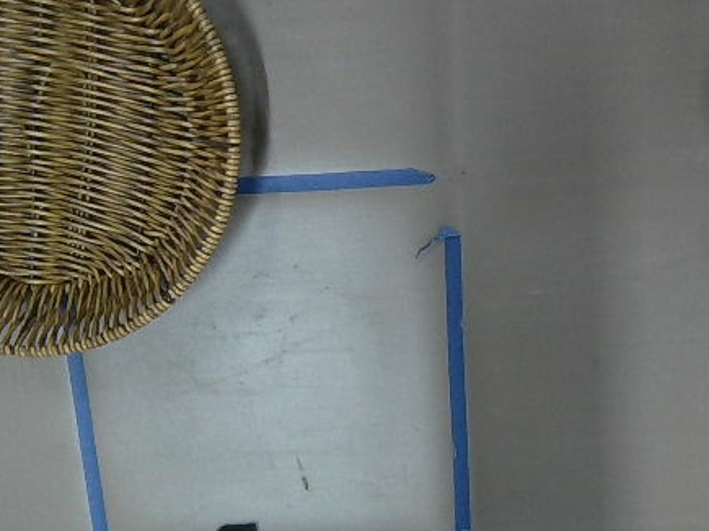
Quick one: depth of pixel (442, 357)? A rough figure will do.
Estimated at 18 in.

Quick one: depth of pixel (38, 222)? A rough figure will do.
Estimated at 18 in.

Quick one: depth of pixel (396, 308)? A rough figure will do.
Estimated at 18 in.

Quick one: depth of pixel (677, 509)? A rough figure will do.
Estimated at 19 in.

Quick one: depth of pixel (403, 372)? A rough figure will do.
Estimated at 18 in.

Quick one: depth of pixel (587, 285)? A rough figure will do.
Estimated at 18 in.

